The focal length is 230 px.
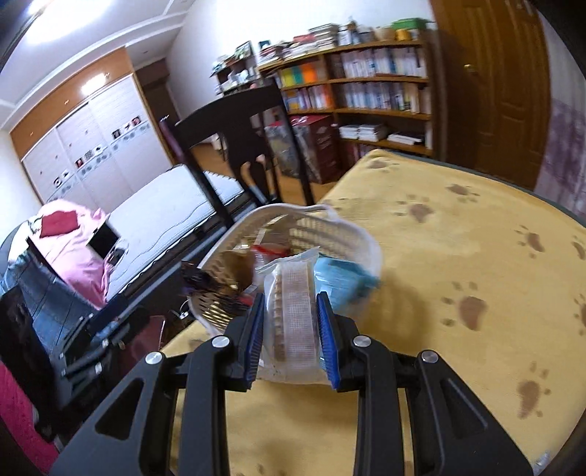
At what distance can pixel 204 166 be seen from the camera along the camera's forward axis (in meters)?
3.197

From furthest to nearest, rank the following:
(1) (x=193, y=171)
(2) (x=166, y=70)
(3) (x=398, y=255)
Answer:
(2) (x=166, y=70) → (1) (x=193, y=171) → (3) (x=398, y=255)

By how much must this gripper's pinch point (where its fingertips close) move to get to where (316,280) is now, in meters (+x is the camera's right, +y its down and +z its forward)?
(0.018, -0.007, 0.039)

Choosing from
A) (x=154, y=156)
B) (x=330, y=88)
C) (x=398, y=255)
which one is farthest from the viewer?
(x=154, y=156)

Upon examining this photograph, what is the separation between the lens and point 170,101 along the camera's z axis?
4093mm

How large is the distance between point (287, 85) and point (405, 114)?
1.205 m

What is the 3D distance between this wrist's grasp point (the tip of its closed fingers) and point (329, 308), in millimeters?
35

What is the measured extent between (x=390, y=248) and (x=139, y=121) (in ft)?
13.193

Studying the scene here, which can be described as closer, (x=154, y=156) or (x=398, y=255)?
(x=398, y=255)

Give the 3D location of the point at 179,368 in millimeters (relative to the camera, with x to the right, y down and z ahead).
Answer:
(-41, 47, 66)

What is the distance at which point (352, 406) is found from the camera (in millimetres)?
164

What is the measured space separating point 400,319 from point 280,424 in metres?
0.164

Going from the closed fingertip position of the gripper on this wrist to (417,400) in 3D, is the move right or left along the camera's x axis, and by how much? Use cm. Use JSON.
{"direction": "right", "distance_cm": 4.1}

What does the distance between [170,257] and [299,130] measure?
4.315 feet

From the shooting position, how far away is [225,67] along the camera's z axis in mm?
2145

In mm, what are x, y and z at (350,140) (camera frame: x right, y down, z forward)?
(487, -825, 1677)

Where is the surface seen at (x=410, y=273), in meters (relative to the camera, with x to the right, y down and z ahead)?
(0.144, 0.039, 0.245)

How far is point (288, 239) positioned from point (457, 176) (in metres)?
0.367

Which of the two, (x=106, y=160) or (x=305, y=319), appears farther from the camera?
(x=106, y=160)

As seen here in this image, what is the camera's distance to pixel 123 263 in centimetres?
110.3

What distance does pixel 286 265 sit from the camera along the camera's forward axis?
0.125 m

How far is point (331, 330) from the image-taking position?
0.083 meters

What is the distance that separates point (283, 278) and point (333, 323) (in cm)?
4.2

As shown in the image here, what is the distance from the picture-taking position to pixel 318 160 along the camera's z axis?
1.749 meters

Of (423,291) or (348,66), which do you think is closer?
(423,291)

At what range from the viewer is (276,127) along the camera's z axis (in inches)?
69.76

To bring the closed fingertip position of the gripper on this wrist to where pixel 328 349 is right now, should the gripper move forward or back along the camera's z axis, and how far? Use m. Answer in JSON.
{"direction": "back", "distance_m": 0.050}
